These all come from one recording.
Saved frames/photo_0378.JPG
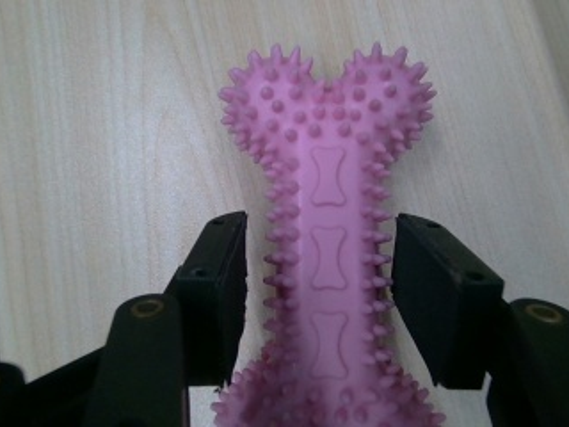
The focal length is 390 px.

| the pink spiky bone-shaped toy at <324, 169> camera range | 8.9 centimetres |
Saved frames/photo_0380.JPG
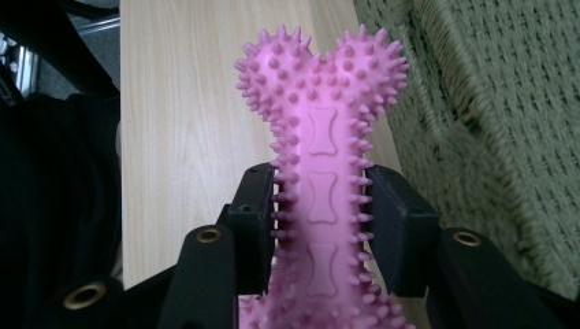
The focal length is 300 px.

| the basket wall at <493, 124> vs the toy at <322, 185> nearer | the toy |
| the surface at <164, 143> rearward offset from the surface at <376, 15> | 4.6 centimetres |
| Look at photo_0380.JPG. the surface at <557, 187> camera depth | 21.3 centimetres |
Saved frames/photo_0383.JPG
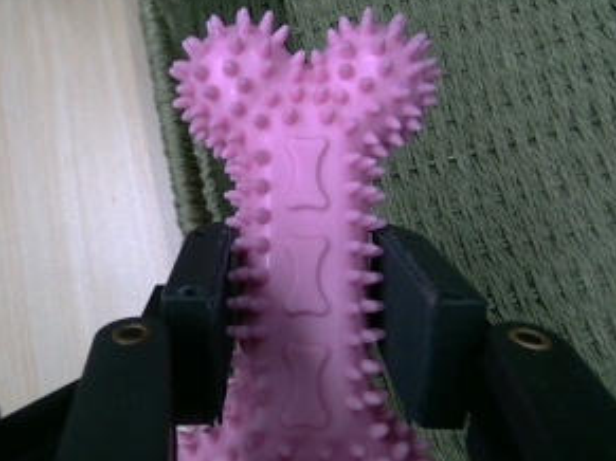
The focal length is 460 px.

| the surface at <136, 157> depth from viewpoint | 27.0 centimetres |
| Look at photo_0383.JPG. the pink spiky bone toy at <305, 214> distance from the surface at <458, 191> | 18.9 centimetres |
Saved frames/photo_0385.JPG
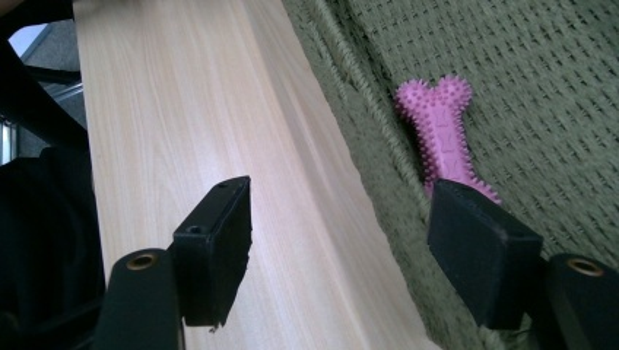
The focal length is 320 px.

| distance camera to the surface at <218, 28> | 34.7 centimetres |
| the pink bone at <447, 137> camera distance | 22.7 centimetres |
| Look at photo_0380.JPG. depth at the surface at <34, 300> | 28.5 centimetres |
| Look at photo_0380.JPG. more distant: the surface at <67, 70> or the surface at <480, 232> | the surface at <67, 70> |
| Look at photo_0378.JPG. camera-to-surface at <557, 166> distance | 12.3 centimetres |
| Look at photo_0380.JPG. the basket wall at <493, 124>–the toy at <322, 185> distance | 8.3 centimetres |
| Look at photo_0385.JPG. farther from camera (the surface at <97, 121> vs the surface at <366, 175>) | the surface at <97, 121> |
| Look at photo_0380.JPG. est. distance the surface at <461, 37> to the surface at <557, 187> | 16.3 centimetres |
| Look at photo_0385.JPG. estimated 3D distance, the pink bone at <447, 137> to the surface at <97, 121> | 34.1 centimetres |
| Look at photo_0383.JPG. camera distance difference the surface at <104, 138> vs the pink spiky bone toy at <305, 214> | 19.5 centimetres |
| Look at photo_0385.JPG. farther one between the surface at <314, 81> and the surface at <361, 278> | the surface at <314, 81> |
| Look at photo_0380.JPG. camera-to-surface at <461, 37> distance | 12.8 centimetres |
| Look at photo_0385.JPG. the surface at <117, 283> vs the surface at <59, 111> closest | the surface at <117, 283> |
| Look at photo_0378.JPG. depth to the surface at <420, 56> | 13.1 centimetres |
